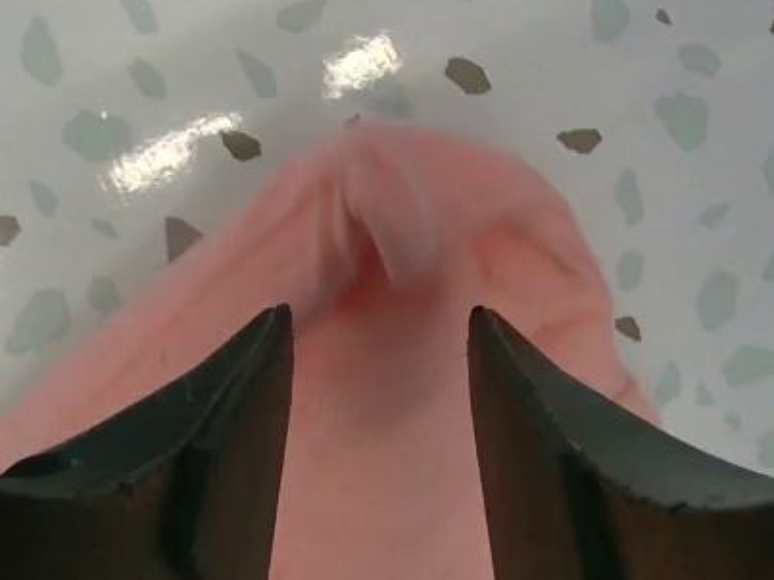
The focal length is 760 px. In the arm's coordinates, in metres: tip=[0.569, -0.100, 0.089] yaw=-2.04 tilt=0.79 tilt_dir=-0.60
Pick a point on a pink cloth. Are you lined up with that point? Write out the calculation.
Pink cloth: pixel (396, 229)
Spot straight below the gripper: (353, 282)
Error right in the image ~ 0.011 m
Error up in the image ~ 0.014 m
Image right, in the arm's axes = (cos(yaw), sin(yaw)) = (cos(-2.04), sin(-2.04)) = (-0.452, -0.892)
Image up, in the arm's axes = (-sin(yaw), cos(yaw)) = (0.892, -0.452)
Move = error right * image right + error up * image up = 0.011 * (-0.452, -0.892) + 0.014 * (0.892, -0.452) = (0.008, -0.016) m
Goal = tip + move = (0.569, -0.100) + (0.008, -0.016) = (0.577, -0.116) m
Length of the move = sqrt(0.008**2 + (-0.016)**2) = 0.018 m
Lined up (within 0.02 m)? 0.018 < 0.02, so yes
